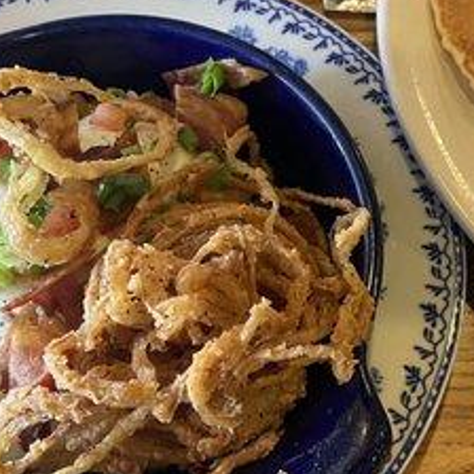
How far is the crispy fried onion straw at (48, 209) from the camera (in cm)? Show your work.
Edges: (31, 163), (32, 266)
Physical size ≈ 2.9 cm
Size in pixels = √((32 - 31)² + (266 - 163)²) = 103 px
Focal length ≈ 840 px
Depth = focal length · physical size / size in pixels = 840 · 2.9 / 103 = 23.7 cm
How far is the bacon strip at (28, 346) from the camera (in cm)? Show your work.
Edges: (45, 310), (6, 385)
Physical size ≈ 2.3 cm
Size in pixels = √((45 - 6)² + (385 - 310)²) = 85 px
Depth = focal length · physical size / size in pixels = 840 · 2.3 / 85 = 22.7 cm
